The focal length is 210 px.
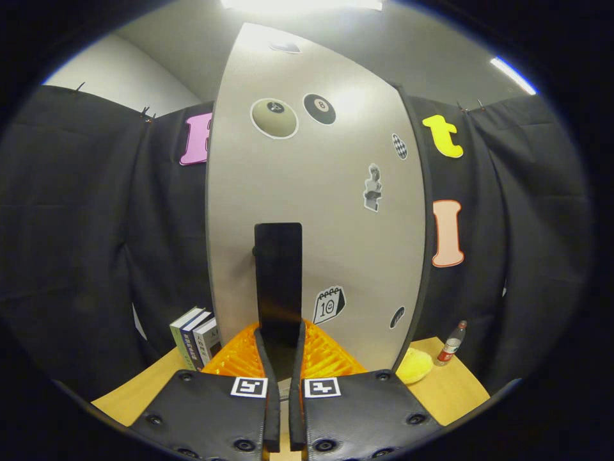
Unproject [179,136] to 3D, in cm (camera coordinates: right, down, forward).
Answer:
(-59.8, -53.1, 77.6)

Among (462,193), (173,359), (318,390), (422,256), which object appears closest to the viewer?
(318,390)

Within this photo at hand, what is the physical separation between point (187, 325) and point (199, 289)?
33.0 cm

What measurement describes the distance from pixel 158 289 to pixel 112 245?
0.338 metres

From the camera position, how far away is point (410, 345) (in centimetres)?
69.7

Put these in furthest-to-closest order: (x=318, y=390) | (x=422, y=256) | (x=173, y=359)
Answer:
(x=173, y=359) → (x=422, y=256) → (x=318, y=390)

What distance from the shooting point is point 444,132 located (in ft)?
2.351

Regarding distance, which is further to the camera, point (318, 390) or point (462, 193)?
point (462, 193)

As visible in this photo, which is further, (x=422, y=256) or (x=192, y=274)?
(x=192, y=274)

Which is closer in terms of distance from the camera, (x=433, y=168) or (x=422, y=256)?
(x=422, y=256)

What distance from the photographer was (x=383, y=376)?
2.48 inches

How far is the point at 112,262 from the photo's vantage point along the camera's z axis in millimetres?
642

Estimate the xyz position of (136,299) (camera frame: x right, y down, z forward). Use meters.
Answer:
(-0.866, 0.403, 0.752)

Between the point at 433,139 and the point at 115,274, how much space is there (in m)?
1.614

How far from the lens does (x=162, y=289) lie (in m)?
0.756

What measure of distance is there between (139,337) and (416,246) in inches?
51.04

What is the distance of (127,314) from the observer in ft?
2.117

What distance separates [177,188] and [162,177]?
12.8cm

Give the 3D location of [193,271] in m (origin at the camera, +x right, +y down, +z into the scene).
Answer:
(-0.465, 0.190, 0.757)

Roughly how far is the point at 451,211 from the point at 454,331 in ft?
1.744

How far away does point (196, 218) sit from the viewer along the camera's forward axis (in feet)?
2.498

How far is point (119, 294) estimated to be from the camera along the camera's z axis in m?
0.636

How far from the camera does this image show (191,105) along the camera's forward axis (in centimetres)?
160.8
